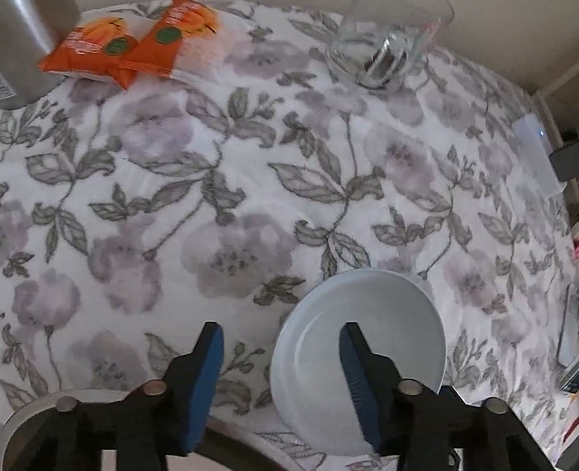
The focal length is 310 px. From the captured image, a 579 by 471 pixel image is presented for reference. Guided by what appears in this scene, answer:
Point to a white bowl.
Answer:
(374, 332)

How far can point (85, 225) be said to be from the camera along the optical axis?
0.612ft

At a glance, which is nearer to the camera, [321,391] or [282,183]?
[321,391]

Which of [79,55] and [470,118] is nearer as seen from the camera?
[79,55]

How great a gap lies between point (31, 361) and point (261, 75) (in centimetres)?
30.2

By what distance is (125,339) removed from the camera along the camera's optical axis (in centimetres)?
17.6

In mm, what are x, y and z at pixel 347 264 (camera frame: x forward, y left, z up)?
(222, -43, -21)

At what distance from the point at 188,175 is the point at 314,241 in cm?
10.4

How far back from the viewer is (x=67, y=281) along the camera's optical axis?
0.574ft

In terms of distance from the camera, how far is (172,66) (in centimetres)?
20.3

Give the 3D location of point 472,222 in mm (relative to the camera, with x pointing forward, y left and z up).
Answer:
(258, -178, 15)

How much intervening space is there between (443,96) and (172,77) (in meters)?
0.282

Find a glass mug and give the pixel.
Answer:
(389, 34)

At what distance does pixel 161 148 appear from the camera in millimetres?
210

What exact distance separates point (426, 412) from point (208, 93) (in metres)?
0.250

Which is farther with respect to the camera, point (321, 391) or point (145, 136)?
point (145, 136)

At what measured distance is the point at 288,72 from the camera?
0.251m

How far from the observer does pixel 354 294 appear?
18.2 cm

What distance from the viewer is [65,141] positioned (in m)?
0.194
